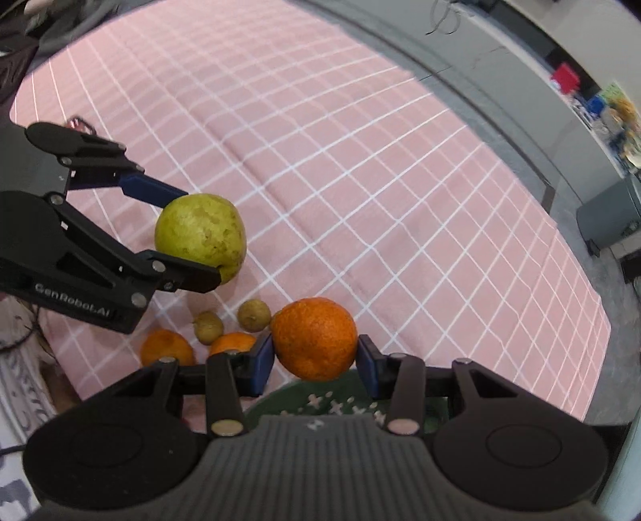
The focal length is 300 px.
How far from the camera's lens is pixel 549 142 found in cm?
105.5

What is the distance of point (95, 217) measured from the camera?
261mm

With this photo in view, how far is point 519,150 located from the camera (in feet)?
3.56

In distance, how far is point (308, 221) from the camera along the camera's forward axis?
302 mm

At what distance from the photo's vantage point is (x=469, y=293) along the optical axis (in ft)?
1.03

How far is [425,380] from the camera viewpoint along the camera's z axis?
85 mm

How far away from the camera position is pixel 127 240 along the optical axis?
262 millimetres

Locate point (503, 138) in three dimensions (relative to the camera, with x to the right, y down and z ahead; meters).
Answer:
(0.849, -0.605, 1.082)

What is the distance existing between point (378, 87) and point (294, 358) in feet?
1.41

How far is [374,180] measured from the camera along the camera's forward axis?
1.094 feet

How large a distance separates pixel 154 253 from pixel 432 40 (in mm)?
1685

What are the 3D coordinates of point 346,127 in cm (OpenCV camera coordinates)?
(3.7, -18.3, 35.3)

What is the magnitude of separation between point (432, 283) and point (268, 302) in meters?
0.17

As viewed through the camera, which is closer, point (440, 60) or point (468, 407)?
point (468, 407)

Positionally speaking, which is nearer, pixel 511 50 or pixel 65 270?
pixel 65 270

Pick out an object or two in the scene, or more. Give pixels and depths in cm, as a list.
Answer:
- dark green plate [320, 400]: 23.6 cm

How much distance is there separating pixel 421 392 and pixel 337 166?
0.980 ft

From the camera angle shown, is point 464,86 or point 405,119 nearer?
point 405,119
